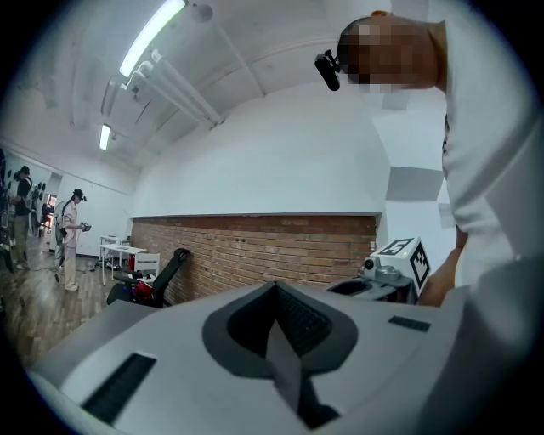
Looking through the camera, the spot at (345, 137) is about 84 cm away.
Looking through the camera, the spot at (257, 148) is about 114 cm away.
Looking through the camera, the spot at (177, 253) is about 133 cm away.
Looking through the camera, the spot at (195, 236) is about 142 cm away.
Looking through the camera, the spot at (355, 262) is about 78 cm away.
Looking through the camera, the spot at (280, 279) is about 96 cm away.
